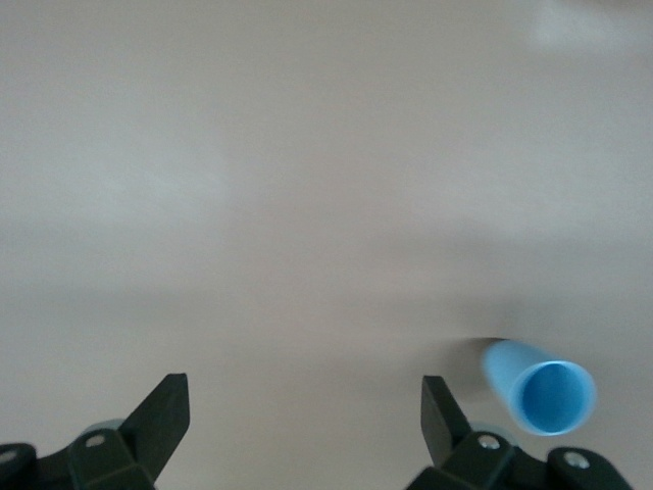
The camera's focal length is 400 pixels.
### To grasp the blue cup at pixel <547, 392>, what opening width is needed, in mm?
Roughly 77 millimeters.

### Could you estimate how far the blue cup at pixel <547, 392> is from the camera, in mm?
Roughly 437 millimeters.

